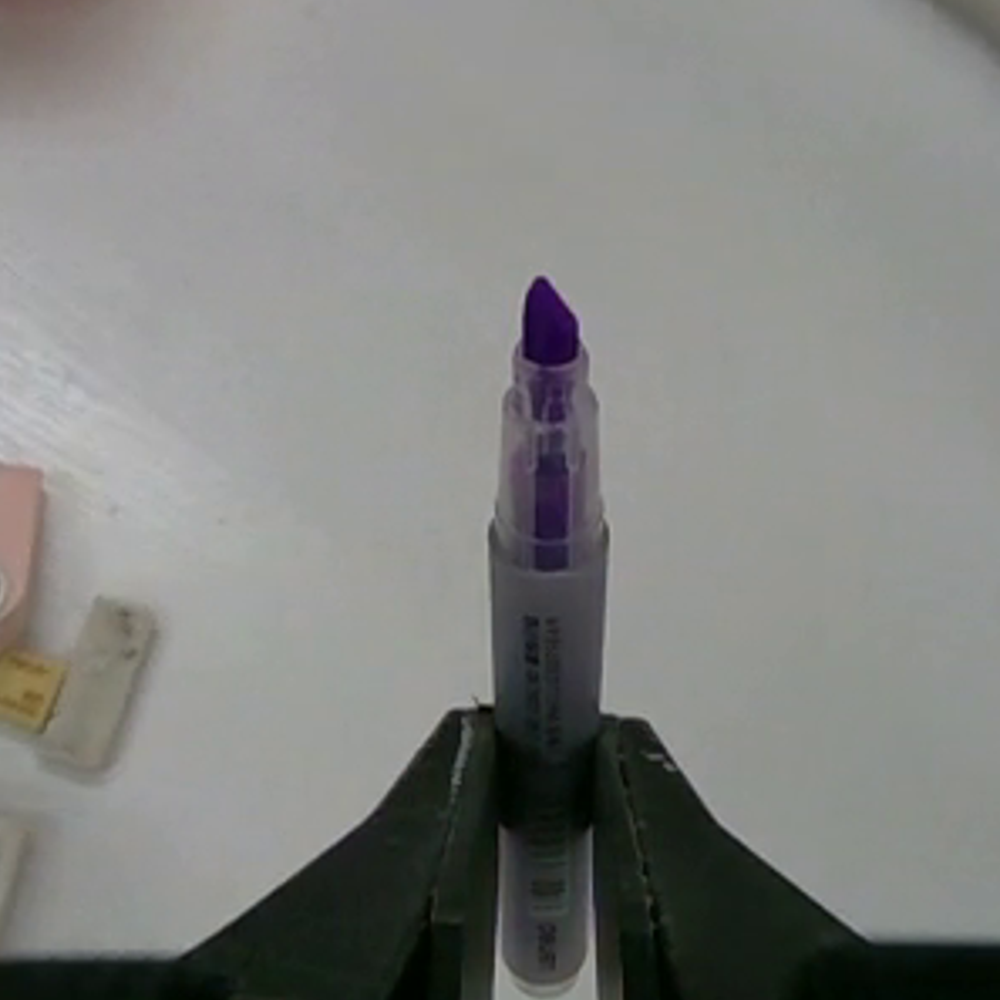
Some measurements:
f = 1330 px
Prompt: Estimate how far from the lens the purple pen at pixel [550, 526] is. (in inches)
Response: 4.5 in

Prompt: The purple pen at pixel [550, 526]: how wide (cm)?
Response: 1.0 cm

